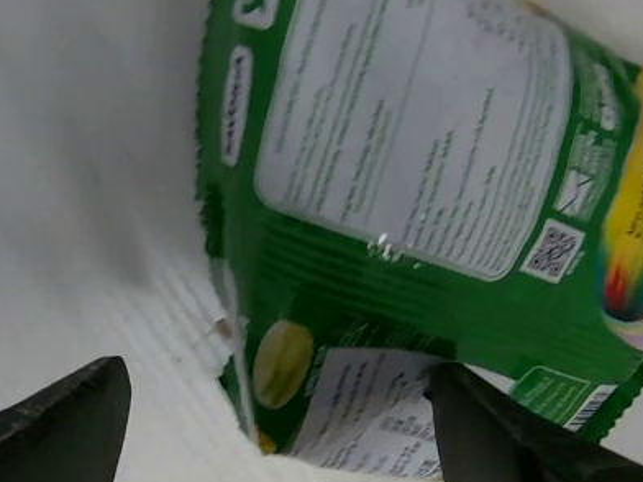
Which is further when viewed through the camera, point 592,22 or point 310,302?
point 592,22

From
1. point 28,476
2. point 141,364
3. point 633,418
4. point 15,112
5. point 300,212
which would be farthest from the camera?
point 633,418

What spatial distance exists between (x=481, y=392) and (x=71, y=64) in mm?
115

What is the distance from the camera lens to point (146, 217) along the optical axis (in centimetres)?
16.4

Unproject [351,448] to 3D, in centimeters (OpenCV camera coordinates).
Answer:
(0.7, 4.7, 14.2)

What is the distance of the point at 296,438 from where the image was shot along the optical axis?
5.27 inches

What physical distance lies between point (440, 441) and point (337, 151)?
0.069m

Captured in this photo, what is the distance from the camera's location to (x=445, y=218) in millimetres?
122

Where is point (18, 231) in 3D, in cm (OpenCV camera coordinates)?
(-7.7, -0.2, 16.1)

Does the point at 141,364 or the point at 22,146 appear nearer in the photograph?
the point at 22,146

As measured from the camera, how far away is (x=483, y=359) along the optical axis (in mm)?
142

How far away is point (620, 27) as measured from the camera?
0.163 meters

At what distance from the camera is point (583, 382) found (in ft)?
0.490

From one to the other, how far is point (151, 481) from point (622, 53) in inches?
7.05

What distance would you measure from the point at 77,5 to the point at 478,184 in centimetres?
9.6

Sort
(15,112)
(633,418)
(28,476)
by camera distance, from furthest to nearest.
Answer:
(633,418) > (15,112) > (28,476)

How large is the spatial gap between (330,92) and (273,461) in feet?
0.425

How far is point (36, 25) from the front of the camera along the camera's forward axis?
5.72 inches

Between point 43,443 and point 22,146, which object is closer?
point 43,443

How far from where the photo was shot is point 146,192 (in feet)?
0.532

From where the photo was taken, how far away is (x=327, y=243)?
0.385 ft

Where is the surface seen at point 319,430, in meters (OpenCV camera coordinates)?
(-0.001, 0.041, 0.135)

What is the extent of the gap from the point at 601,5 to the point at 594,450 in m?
0.115
